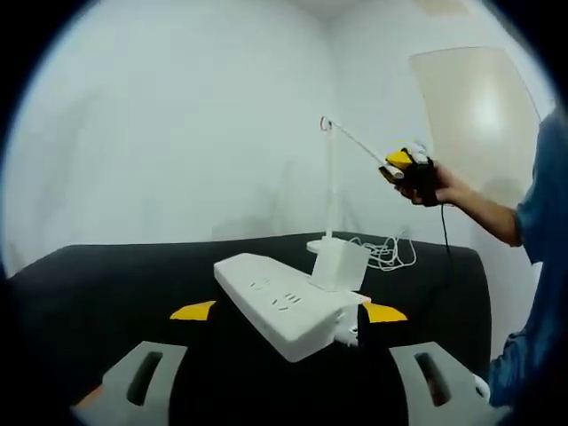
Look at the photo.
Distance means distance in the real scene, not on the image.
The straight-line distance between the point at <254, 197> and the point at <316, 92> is 662 millimeters.
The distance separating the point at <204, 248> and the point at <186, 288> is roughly 279 millimeters.
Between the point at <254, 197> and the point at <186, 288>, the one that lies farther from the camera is the point at <254, 197>.
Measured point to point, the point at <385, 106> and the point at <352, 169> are 386 millimeters apart.
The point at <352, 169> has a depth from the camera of 928 millimeters.
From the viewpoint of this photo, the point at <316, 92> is 823 millimeters away.
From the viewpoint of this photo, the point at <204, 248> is 519 millimeters away.
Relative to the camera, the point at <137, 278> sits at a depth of 245 millimeters.
